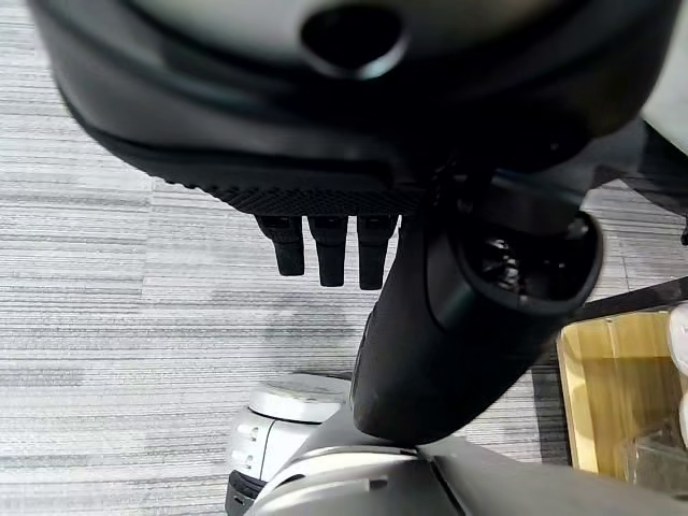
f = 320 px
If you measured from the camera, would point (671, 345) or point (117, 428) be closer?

Point (671, 345), it seems.

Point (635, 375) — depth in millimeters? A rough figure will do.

It's roughly 480 mm from the lens.

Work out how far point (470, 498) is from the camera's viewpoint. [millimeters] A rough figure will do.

Around 71 mm.

